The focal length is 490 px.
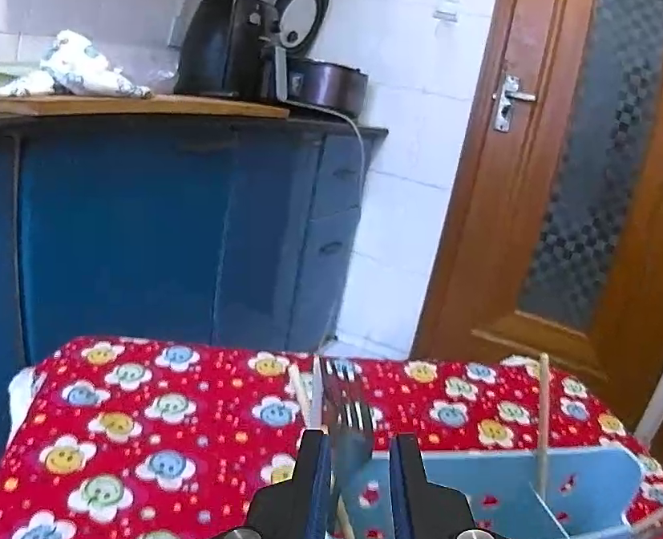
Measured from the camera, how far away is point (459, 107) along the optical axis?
1.481 m

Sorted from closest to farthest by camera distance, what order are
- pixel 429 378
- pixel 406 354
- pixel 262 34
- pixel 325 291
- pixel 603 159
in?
pixel 429 378
pixel 262 34
pixel 603 159
pixel 325 291
pixel 406 354

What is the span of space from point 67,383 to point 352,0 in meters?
1.575

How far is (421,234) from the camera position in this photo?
1.627m

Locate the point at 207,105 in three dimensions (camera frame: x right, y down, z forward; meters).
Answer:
(-0.207, -0.274, 0.776)

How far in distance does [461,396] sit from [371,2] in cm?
146.9

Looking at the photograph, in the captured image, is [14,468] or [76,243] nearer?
[14,468]

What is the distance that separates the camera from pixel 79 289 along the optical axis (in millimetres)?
672

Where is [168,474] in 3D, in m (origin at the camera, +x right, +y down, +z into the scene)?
(-0.113, 0.136, 0.304)

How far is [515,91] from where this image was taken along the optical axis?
1375mm

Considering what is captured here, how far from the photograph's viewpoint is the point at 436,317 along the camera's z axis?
5.378ft

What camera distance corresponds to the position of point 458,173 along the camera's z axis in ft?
4.959

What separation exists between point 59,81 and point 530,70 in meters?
1.276

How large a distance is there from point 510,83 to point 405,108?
35.3 centimetres

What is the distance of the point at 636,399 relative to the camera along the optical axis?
1.407 metres

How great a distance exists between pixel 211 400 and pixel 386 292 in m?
1.362

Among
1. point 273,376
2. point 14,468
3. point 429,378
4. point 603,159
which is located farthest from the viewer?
point 603,159

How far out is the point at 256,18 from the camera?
43.87 inches

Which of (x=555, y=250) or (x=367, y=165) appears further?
(x=367, y=165)

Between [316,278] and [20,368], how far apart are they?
101.0 centimetres

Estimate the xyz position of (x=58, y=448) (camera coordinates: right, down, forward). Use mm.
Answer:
(-194, 119, 292)

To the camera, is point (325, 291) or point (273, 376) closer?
point (273, 376)

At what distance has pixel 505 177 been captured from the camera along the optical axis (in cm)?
145.0
